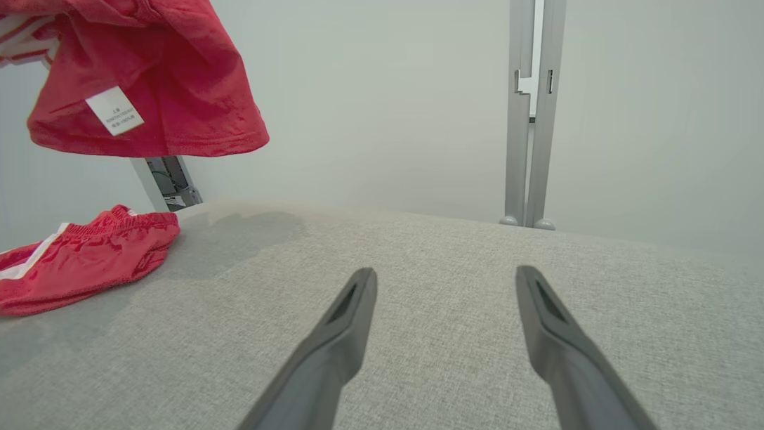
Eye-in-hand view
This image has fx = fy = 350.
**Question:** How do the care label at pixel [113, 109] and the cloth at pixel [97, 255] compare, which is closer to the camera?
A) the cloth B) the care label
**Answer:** B

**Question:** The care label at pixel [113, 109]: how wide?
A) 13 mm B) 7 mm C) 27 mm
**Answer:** C

